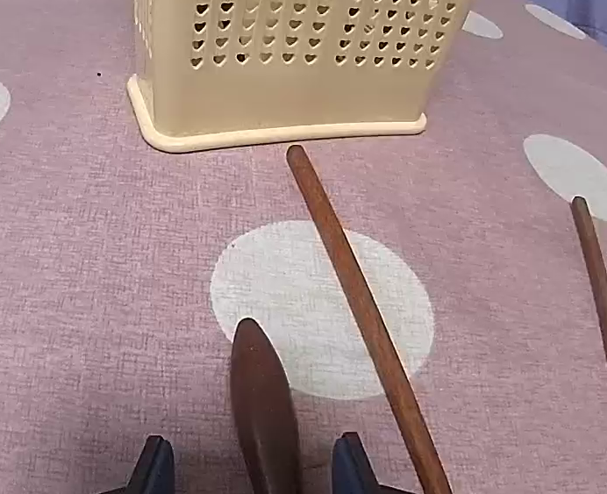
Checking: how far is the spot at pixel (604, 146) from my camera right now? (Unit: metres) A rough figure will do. 0.30 m, roughly.
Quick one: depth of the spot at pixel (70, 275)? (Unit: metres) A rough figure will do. It's 0.15 m away.
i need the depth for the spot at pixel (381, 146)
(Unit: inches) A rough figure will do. 9 in, roughly.
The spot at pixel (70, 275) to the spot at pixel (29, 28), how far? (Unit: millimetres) My estimate is 194 mm.
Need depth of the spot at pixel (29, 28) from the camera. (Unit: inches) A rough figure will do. That's 10 in.
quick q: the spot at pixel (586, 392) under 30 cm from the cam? Yep.
